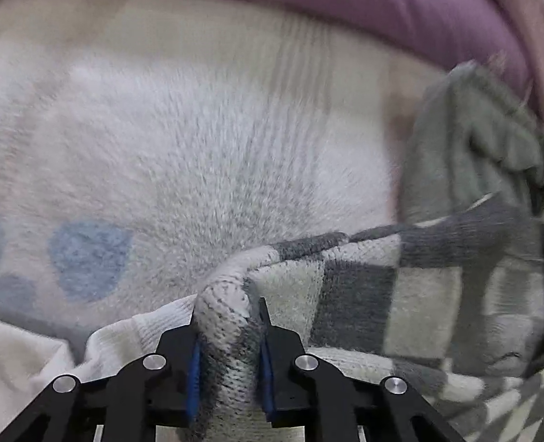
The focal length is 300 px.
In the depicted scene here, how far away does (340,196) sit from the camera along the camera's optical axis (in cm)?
19.0

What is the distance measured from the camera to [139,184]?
170mm

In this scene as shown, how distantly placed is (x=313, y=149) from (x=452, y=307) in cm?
13.4

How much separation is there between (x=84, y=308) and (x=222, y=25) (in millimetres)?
241

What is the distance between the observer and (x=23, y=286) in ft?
0.46

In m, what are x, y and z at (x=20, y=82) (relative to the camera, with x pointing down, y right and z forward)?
(-0.128, -0.212, 0.168)

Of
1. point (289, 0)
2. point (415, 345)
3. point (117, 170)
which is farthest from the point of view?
point (289, 0)

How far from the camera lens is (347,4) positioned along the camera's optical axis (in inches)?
7.79

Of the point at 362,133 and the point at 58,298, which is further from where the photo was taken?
the point at 362,133

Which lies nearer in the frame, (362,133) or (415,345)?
(415,345)

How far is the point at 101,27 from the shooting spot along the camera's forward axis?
193 millimetres

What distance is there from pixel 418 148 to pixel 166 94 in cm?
19.3

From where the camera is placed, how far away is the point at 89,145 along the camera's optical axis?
0.554 ft

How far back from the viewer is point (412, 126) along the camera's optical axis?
21.7 cm

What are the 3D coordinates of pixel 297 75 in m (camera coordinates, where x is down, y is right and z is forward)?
(-0.112, 0.023, 0.209)

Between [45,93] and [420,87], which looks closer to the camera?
[45,93]

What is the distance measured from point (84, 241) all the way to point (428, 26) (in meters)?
0.32

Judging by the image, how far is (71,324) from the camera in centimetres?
14.1

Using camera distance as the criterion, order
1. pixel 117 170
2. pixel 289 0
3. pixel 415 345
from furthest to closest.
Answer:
pixel 289 0 → pixel 117 170 → pixel 415 345

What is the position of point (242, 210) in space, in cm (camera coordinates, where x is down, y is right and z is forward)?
(-0.6, -1.8, 17.7)

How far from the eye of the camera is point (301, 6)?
209mm

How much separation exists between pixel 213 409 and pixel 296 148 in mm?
159
